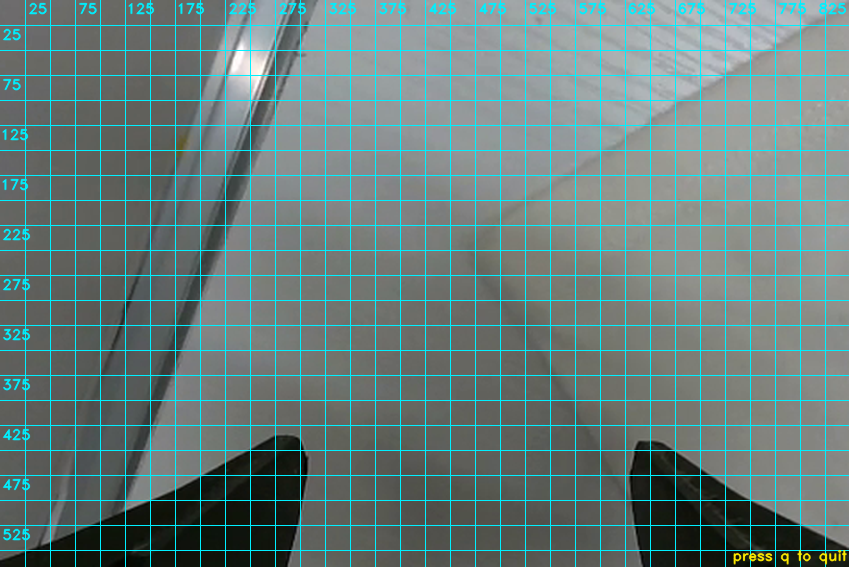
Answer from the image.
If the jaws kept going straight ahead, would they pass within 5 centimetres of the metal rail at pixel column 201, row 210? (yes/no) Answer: no
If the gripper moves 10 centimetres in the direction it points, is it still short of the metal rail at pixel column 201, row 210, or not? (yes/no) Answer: no
